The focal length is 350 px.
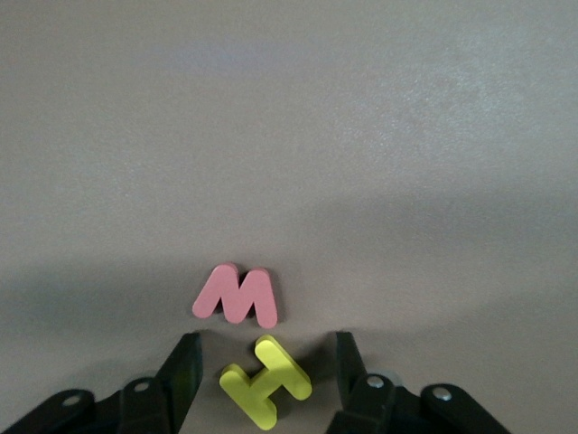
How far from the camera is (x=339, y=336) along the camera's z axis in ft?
0.48

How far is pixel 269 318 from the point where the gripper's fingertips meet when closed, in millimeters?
24

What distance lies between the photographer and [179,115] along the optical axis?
151 millimetres

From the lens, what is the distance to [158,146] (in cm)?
15.1

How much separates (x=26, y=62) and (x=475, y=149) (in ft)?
0.65

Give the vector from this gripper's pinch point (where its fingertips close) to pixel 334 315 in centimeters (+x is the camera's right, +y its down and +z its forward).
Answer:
(3.0, -1.7, -0.9)

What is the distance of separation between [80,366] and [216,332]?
0.06 metres

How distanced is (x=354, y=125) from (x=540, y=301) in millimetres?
115

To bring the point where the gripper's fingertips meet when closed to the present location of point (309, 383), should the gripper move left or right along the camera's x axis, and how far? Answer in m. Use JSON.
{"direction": "right", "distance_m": 0.019}

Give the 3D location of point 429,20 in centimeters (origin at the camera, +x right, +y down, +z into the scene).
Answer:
(6.0, -8.6, 15.0)

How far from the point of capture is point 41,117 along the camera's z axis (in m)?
0.15

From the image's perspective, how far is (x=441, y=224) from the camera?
0.15 m

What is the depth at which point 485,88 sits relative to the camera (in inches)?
5.97

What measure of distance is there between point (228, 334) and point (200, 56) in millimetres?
122

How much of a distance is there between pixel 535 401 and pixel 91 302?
0.673 ft

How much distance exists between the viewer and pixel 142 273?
154mm

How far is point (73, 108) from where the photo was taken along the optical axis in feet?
0.49

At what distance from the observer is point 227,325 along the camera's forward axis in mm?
155

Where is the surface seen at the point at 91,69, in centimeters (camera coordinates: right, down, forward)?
(-8.6, -6.4, 14.9)

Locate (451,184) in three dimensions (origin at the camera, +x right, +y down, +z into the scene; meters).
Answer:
(0.071, -0.015, 0.153)

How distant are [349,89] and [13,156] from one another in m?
0.15

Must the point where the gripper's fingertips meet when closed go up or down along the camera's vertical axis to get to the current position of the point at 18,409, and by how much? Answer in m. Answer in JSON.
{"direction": "down", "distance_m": 0.025}
